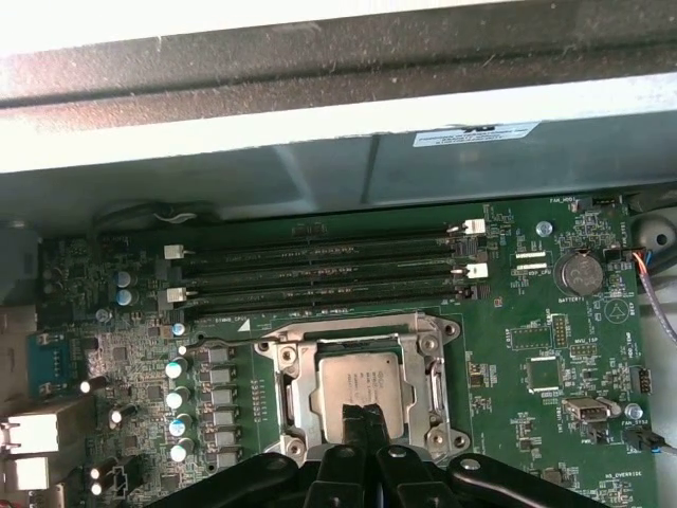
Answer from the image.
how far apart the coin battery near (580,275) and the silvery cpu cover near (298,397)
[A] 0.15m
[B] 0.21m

A

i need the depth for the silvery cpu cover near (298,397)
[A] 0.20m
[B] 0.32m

A

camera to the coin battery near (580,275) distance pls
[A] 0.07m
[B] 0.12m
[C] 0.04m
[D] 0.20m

D

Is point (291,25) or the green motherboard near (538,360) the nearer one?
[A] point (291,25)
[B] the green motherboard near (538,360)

A

